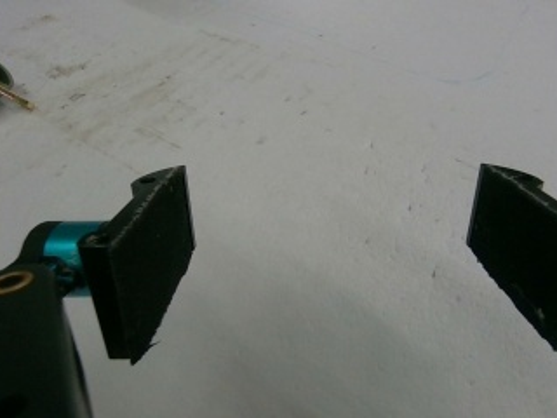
[INFO] 3D distance between the point at (359, 225) and the point at (415, 349): 5 centimetres
[INFO] the point at (359, 225) vs the point at (397, 331) nearer: The point at (397, 331)
[INFO] nearest to cam (the point at (140, 298)|the point at (11, 126)): The point at (140, 298)
[INFO] the point at (453, 303) / the point at (11, 126) distance: 22 centimetres
[INFO] the point at (300, 93) distance from the point at (140, 298): 17 centimetres
[INFO] sensor-to-point at (415, 349) distance: 12 centimetres
